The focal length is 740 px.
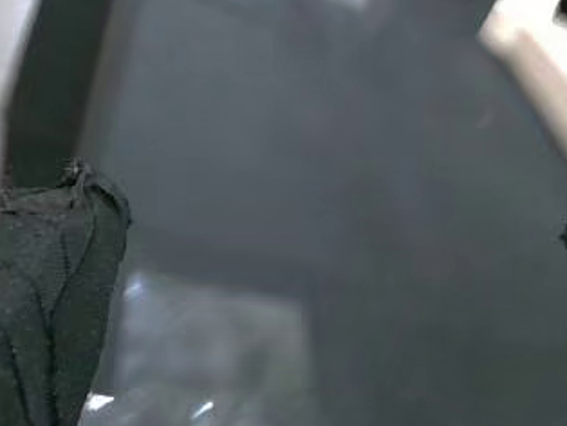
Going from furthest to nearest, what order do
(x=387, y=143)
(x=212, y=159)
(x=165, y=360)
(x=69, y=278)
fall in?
(x=387, y=143) > (x=212, y=159) > (x=165, y=360) > (x=69, y=278)

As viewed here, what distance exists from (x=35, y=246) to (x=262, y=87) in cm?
28.4

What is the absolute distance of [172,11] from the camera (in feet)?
1.217

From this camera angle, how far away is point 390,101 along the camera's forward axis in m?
0.407

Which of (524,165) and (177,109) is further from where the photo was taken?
(524,165)

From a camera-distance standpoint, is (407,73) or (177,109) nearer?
(177,109)

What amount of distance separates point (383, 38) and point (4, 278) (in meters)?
0.440

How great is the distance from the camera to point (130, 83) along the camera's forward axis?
303mm

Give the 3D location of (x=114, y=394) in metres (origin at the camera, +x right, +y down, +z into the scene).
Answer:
(-0.042, 0.045, 0.190)

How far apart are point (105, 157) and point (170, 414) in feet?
0.335

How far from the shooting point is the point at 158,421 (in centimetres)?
18.9

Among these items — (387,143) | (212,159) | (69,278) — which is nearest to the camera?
(69,278)

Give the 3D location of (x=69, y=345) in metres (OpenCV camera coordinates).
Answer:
(-0.023, 0.014, 0.081)

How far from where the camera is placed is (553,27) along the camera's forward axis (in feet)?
1.954

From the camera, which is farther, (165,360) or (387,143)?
(387,143)

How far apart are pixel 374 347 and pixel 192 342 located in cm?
6.4

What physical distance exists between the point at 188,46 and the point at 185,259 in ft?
0.482

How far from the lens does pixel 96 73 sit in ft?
1.009

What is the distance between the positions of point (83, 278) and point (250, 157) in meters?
0.217

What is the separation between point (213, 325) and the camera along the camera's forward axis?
0.734 ft

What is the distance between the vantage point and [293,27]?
16.78 inches

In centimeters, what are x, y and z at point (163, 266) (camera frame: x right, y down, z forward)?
(-3.7, 1.6, 23.4)

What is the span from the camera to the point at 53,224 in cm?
8.1
